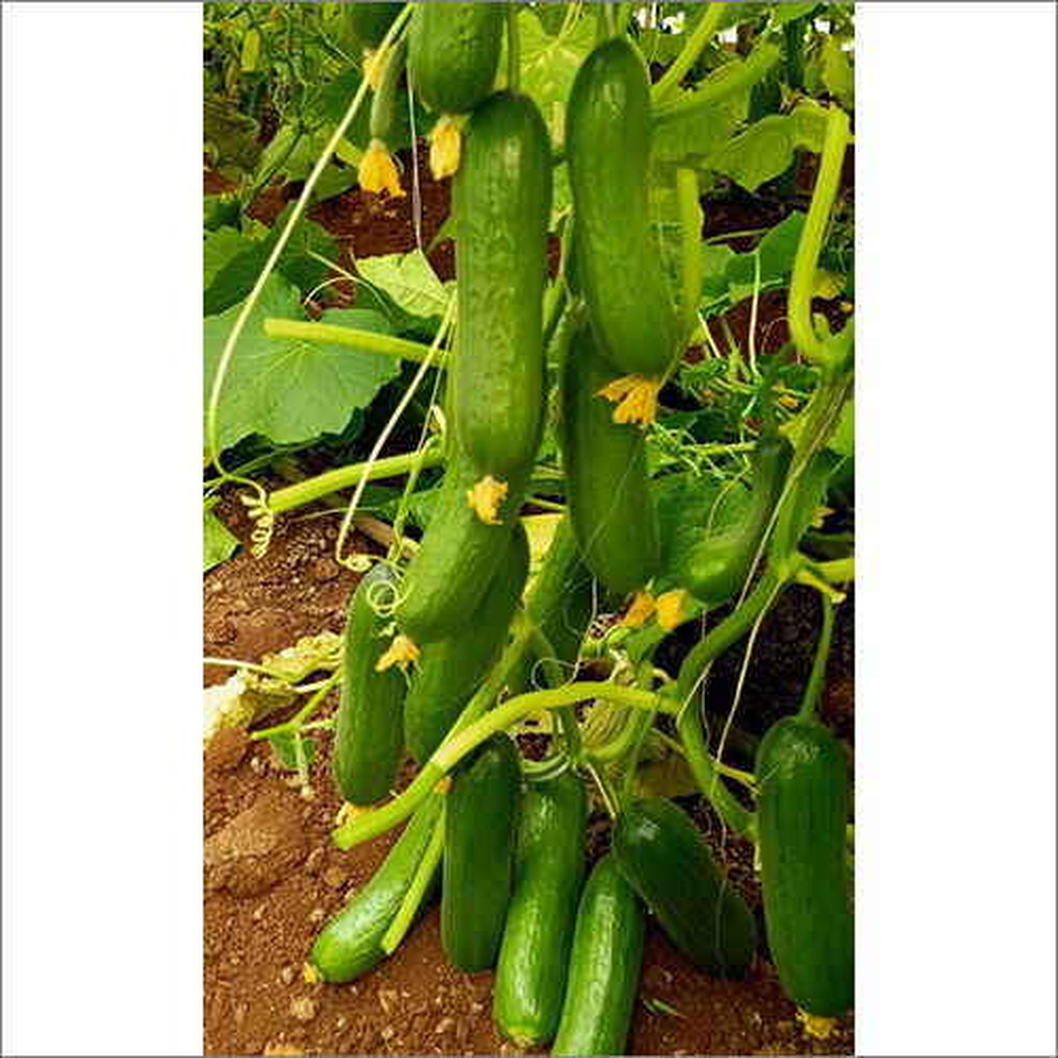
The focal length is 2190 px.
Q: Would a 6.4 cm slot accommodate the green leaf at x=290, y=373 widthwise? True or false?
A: False.
